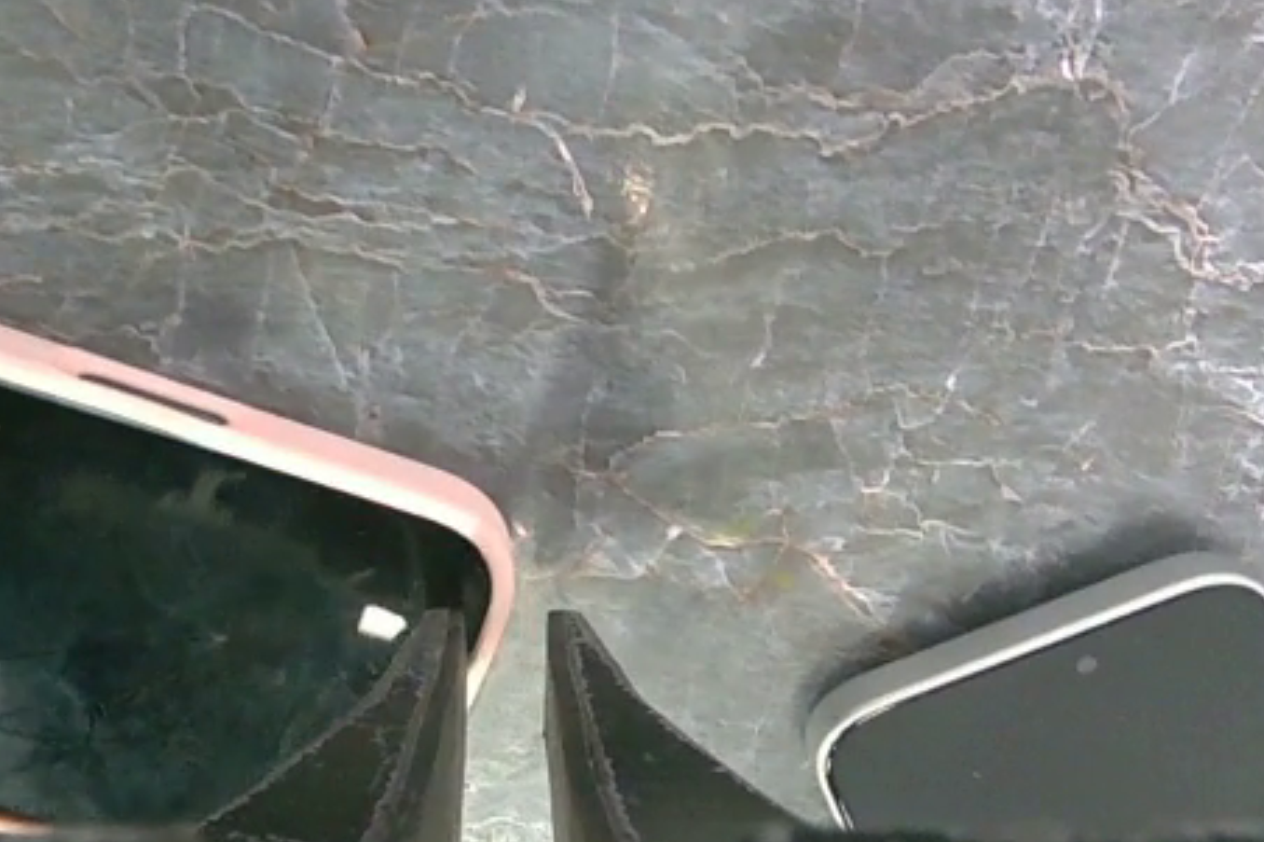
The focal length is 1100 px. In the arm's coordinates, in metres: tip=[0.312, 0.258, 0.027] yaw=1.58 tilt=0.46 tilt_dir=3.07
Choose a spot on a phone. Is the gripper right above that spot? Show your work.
Phone: at (1119, 711)
Spot straight below the gripper: (504, 612)
Gap right in the picture ~ 0.094 m
Gap up in the picture ~ -0.019 m
Picture right, in the arm's axes = (cos(yaw), sin(yaw)) = (cos(1.58), sin(1.58)) = (-0.009, 1.000)
Picture up, in the arm's axes = (-sin(yaw), cos(yaw)) = (-1.000, -0.009)
Move = gap right * picture right + gap up * picture up = 0.094 * (-0.009, 1.000) + (-0.019) * (-1.000, -0.009) = (0.018, 0.094) m
Goal = tip + move = (0.312, 0.258) + (0.018, 0.094) = (0.330, 0.352) m
Length of the move = sqrt(0.018**2 + 0.094**2) = 0.096 m
Lined up (within 0.02 m)? 0.096 >= 0.02, so no
